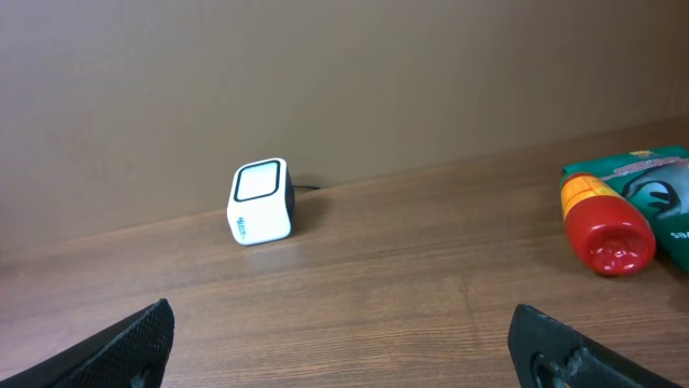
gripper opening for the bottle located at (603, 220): 6.5 cm.
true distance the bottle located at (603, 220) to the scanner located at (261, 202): 39.8 cm.
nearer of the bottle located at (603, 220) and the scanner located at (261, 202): The bottle.
